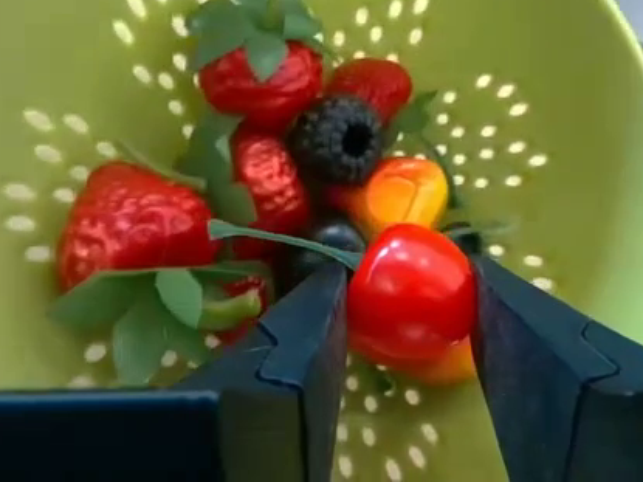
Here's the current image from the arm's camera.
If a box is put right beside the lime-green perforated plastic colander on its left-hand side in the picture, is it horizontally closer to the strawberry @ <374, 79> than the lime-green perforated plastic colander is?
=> No
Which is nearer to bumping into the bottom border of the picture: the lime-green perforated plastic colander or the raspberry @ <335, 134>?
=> The raspberry
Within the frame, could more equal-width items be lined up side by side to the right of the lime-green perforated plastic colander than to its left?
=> Yes
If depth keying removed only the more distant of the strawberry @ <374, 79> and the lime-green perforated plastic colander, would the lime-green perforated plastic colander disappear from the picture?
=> No
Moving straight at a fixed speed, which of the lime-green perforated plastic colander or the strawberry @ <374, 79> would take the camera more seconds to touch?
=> The strawberry
